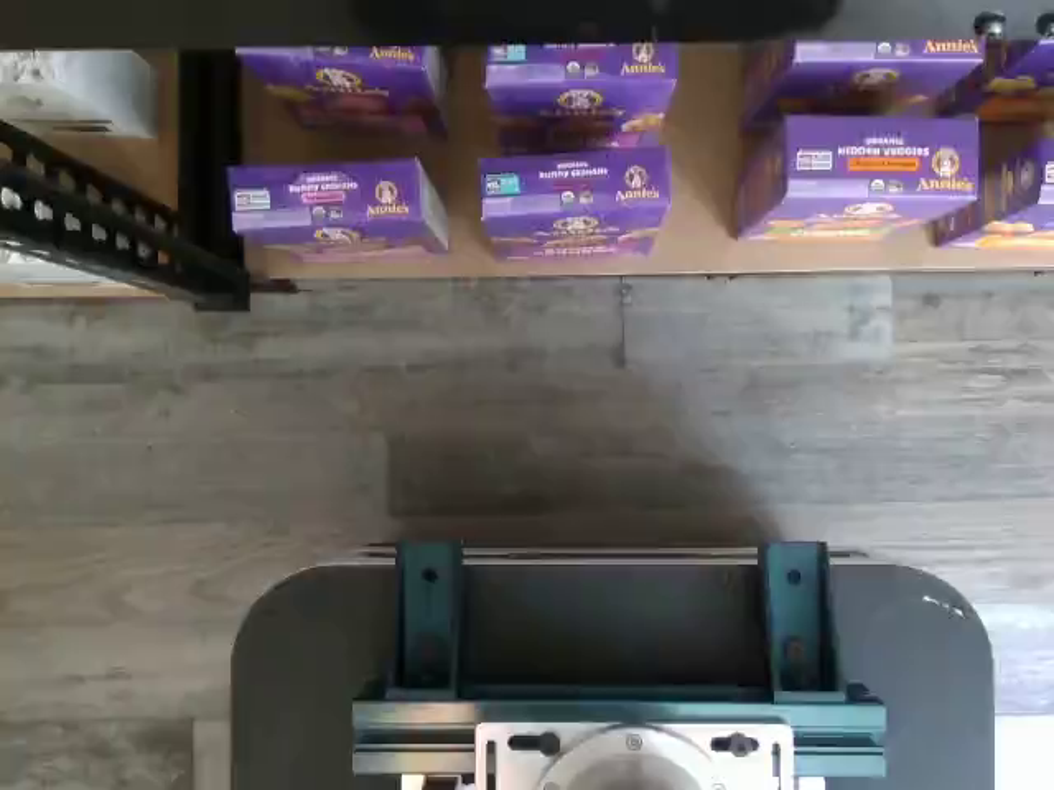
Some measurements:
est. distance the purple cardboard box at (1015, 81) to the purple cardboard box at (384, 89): 0.491 m
